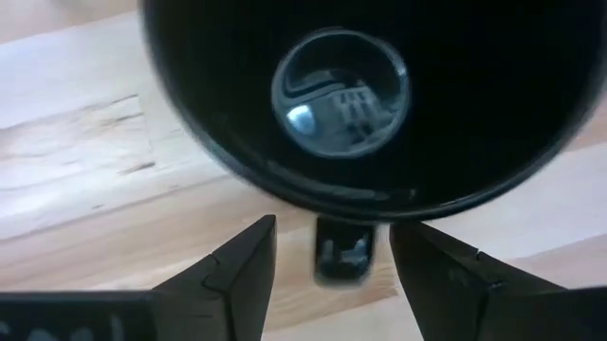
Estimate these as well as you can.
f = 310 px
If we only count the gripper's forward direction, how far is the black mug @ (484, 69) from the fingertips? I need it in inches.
0.6 in
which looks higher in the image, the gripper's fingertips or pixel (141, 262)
the gripper's fingertips
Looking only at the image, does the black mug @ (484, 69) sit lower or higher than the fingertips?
higher
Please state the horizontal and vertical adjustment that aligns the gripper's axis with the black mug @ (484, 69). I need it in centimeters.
5.1 cm to the right and 5.2 cm up
